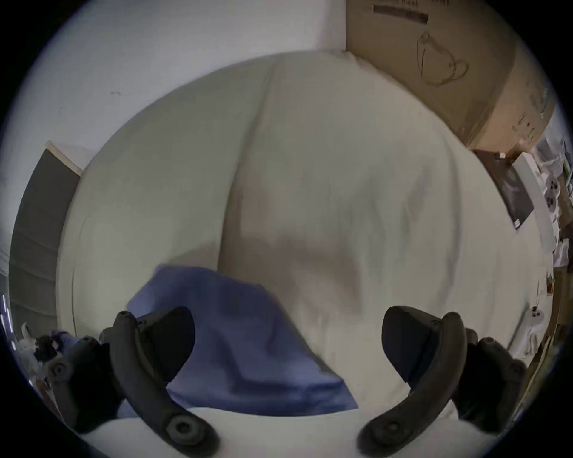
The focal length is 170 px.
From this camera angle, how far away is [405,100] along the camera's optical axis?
0.196 metres

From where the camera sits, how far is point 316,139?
170 mm

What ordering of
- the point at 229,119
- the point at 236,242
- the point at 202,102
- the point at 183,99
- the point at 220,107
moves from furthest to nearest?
the point at 183,99, the point at 202,102, the point at 220,107, the point at 229,119, the point at 236,242

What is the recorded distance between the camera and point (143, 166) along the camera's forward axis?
21.4 centimetres

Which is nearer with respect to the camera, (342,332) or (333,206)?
(342,332)

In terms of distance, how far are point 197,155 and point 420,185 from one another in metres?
0.266

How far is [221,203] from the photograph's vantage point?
155 mm

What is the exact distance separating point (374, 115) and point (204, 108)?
0.294 metres

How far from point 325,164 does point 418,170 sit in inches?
4.25

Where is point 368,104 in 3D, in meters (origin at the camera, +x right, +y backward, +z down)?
(0.124, -0.191, -0.188)

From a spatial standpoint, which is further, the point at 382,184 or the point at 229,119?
the point at 229,119

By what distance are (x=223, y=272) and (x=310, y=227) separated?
79 mm

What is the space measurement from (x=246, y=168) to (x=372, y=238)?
13.9cm

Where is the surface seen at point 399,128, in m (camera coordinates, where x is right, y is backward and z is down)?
(0.152, -0.168, -0.136)

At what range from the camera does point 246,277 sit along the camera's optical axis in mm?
127

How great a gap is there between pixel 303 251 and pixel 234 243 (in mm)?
59

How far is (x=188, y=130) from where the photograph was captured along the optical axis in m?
0.223

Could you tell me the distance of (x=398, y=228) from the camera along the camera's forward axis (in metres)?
0.125

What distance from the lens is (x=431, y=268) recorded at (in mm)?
108

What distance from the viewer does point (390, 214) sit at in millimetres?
130

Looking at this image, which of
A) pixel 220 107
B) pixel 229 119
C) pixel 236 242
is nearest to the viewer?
pixel 236 242

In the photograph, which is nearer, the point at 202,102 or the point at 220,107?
the point at 220,107

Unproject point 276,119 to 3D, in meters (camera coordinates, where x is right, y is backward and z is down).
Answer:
(-0.013, -0.194, -0.146)
